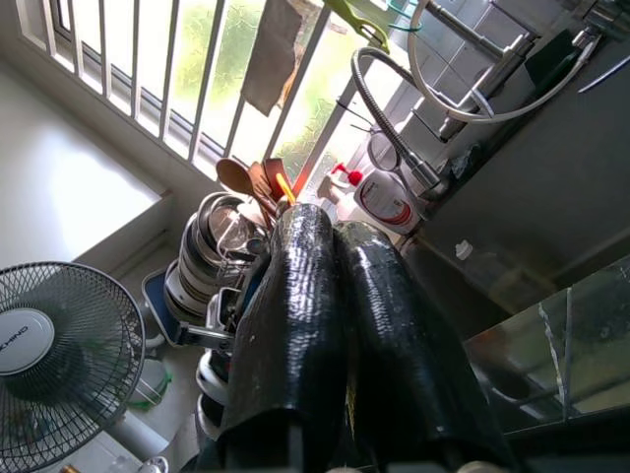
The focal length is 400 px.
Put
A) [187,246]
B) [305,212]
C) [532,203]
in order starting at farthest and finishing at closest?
[187,246] → [532,203] → [305,212]

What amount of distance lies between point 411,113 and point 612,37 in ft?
1.14

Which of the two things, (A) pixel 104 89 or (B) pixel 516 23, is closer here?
(B) pixel 516 23

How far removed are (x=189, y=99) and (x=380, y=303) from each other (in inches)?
45.85

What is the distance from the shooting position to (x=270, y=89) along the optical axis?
84.8 cm

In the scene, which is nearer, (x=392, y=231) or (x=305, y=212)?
(x=305, y=212)

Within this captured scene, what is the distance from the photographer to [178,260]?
42.06 inches

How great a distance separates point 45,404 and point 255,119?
708 millimetres

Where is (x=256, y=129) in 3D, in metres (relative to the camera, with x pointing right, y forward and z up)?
(-0.145, 0.980, 0.256)

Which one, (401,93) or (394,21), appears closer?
(394,21)

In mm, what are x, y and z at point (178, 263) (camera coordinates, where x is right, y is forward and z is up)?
(-369, 1069, -84)

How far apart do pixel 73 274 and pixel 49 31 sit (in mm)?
849

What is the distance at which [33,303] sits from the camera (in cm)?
69.2

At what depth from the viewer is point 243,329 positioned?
64mm

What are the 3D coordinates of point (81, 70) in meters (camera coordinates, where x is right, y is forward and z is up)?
(-0.685, 1.152, 0.476)

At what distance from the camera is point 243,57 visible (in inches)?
36.56

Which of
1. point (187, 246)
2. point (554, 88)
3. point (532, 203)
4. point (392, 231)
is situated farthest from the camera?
point (187, 246)

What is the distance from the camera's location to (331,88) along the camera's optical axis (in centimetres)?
81.2

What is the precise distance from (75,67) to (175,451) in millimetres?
1216

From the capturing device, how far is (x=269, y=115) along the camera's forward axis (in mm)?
896

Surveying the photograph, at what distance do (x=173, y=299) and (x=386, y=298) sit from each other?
3.757 ft

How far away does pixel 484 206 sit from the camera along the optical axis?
0.66 metres

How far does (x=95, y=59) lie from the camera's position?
1.18 meters
